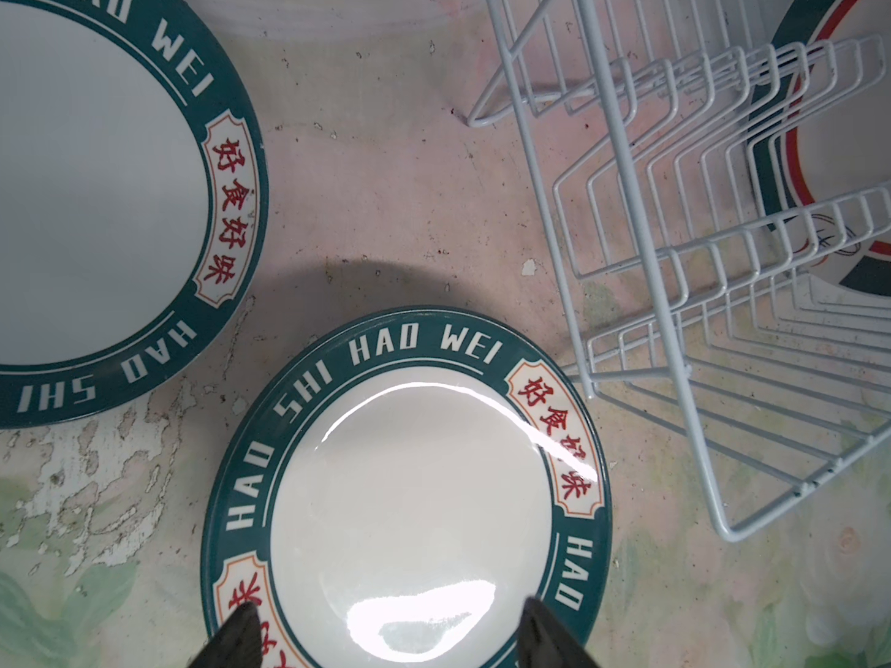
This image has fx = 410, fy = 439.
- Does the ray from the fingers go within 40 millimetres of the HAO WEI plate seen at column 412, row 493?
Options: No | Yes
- No
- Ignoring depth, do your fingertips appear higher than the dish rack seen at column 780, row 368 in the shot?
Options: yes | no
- no
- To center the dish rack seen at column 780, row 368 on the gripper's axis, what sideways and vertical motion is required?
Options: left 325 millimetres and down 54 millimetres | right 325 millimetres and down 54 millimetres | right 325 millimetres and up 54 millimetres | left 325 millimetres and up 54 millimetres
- right 325 millimetres and down 54 millimetres
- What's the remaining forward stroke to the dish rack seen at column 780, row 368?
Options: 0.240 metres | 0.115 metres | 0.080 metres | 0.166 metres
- 0.240 metres
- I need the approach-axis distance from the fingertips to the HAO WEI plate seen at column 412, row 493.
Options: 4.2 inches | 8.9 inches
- 4.2 inches
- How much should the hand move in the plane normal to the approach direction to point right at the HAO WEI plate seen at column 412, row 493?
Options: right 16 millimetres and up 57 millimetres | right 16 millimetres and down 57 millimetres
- right 16 millimetres and down 57 millimetres
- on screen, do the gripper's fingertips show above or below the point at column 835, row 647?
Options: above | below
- above
